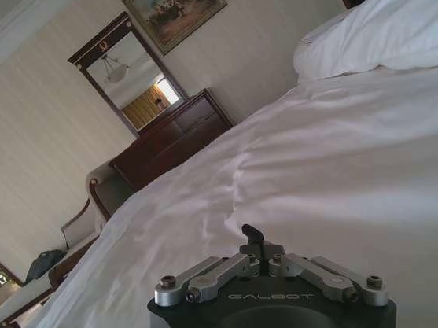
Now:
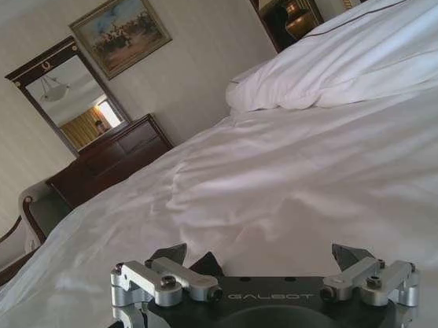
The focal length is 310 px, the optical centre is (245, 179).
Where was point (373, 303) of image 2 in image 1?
on the gripper
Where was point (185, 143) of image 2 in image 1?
[247, 121]
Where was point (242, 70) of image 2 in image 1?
[305, 33]
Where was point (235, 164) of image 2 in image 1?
[333, 164]
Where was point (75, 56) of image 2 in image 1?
[130, 32]
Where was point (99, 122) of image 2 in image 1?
[159, 100]
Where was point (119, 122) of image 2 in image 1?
[177, 99]
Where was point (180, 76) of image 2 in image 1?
[237, 45]
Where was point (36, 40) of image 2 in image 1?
[93, 20]
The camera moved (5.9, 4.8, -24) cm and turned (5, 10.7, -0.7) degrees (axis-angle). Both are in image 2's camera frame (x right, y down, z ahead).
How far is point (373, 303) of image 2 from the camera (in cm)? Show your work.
Same point in image 1: it moves with the camera, so can't triangulate
Estimated depth ~ 11.3 cm
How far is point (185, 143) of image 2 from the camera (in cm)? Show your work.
Same point in image 1: (247, 121)
Lens distortion: small
Corrected for the turn = (247, 121) rotated by (-5, -10.7, 0.7) degrees = (189, 148)
Parallax in y = 148 - 143 = 5 px, too small to triangulate
Estimated depth ~ 150.3 cm
